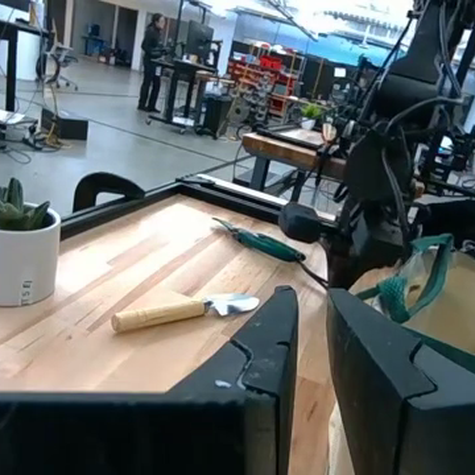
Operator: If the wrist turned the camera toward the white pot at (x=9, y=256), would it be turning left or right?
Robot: Left.
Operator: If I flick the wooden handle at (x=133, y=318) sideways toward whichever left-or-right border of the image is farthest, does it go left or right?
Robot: Right.
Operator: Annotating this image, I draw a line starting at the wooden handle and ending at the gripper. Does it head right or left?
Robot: Right.
